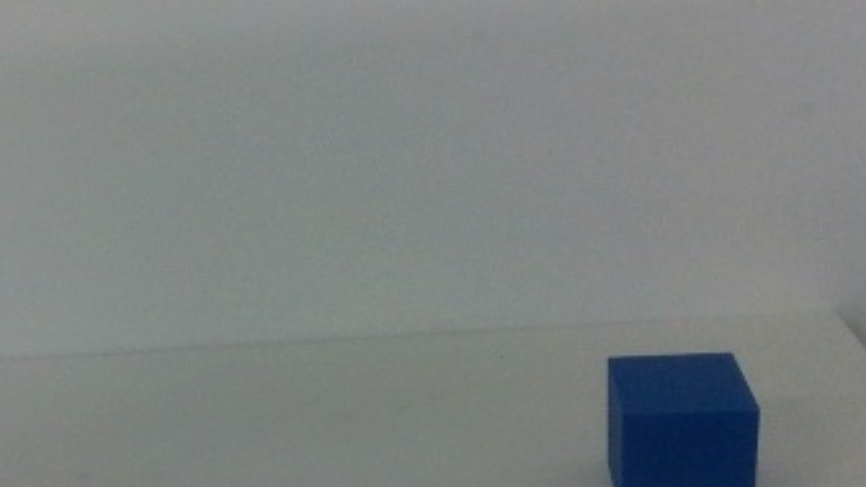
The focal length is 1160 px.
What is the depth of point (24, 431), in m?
0.594
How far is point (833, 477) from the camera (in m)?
0.485
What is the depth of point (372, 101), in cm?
61.3
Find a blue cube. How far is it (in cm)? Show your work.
Pixel: (679, 439)
Edges: (609, 438), (756, 438)
Span in the image = 756 - 609 = 147 px
True span ≈ 5.3 cm
Depth = focal length · true span / span in the image = 1160 · 5.3 / 147 = 41.8 cm
